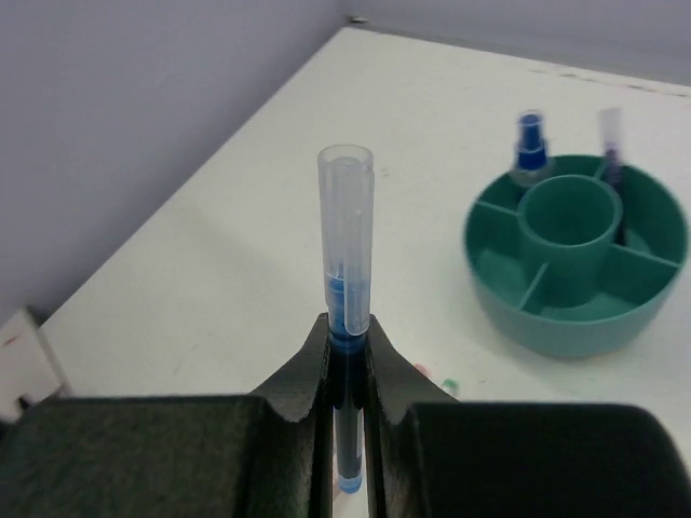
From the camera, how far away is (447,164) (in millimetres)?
505

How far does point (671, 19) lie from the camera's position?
0.45 metres

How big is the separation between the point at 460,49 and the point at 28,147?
60.4 cm

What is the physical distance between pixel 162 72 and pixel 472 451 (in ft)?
2.36

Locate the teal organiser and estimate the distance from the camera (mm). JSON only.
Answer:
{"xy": [572, 325], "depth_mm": 276}

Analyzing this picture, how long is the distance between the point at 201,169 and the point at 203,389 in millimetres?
369

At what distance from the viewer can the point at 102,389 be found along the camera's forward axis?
1.672ft

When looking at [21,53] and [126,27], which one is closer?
[21,53]

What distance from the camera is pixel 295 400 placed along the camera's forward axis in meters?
0.08

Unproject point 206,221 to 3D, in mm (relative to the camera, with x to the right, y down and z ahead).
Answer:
(-210, -63, 604)

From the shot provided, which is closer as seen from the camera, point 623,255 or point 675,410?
point 623,255

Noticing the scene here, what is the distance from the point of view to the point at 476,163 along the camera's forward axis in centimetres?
49.1

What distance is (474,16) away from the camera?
604 millimetres

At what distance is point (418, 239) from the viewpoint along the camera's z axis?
46.4 centimetres

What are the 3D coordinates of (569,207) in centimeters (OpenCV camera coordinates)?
(15.8, -4.3, 31.0)

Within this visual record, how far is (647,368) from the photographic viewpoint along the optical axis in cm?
32.7

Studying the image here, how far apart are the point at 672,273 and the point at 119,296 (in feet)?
2.03

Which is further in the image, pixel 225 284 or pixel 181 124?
pixel 181 124
